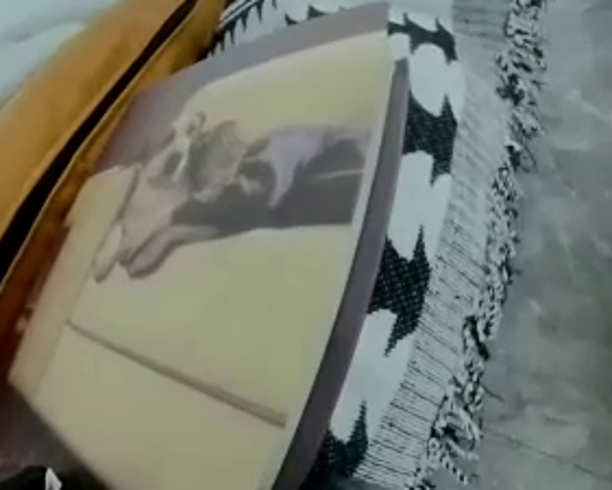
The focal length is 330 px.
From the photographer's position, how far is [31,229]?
133 mm

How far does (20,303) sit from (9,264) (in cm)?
2.2

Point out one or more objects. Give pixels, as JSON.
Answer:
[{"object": "patterned throw", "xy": [447, 49]}, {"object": "book", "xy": [218, 310]}]

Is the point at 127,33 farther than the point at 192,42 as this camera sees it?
No

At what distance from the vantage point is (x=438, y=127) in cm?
14.1

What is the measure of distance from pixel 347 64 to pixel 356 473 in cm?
12.6

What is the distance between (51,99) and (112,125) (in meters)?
0.045

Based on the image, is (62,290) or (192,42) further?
(192,42)

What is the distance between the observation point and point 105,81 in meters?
0.192

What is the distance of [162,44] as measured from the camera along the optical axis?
23.0 centimetres

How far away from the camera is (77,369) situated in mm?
90

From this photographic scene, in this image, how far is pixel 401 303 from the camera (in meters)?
0.115

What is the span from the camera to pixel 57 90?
0.172 meters

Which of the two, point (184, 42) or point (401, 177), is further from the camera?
point (184, 42)

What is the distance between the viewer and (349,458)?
0.317 ft

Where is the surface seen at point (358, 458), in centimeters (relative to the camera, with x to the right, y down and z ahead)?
(2.1, 6.6, 9.7)

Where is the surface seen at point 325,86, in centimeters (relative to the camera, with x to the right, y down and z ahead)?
(0.8, -4.7, 10.2)
